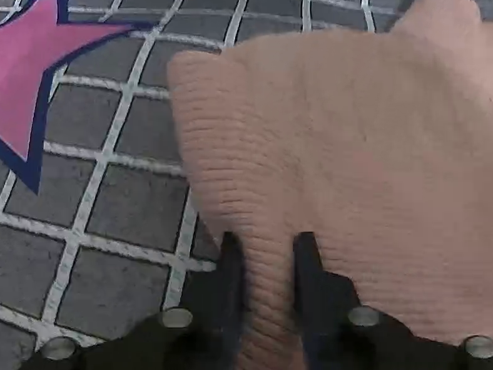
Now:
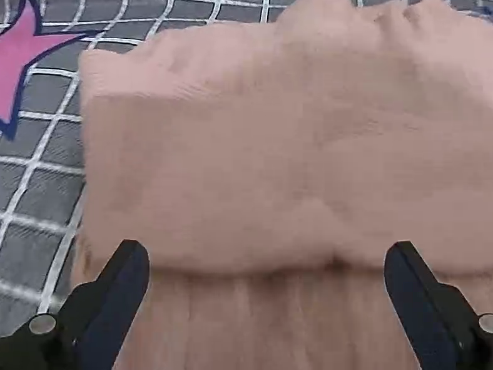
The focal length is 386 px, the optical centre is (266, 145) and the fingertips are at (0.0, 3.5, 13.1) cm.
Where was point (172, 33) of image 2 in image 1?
[273, 37]
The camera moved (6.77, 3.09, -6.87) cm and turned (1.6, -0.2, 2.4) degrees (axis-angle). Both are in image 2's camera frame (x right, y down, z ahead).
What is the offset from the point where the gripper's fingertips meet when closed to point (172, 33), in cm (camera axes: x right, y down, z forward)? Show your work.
Same point in image 1: (273, 37)
Lens distortion: small
With the camera's turn undone = (273, 37) rotated by (-1.6, 0.2, -2.4) degrees = (270, 48)
Shift in x = 270 − 172 = 98 px
Pixels from centre = 270 − 266 = 4 px
Depth = (focal length × move right − pixels from centre × move ahead) / shift = (386 × 6.77 − 4 × (-6.87)) / 98 = (2613.22 − (-27.48)) / 98 = 2640.7 / 98 = 26.9 cm
Right of the camera ≈ -6.9 cm
Down from the camera ≈ -8.3 cm
Offset = (right, down, depth) − fingertips = (-6.9, -8.3, 26.9) − (0.0, 3.5, 13.1) = (-6.9, -11.8, 13.8) cm
Between the fingers? no
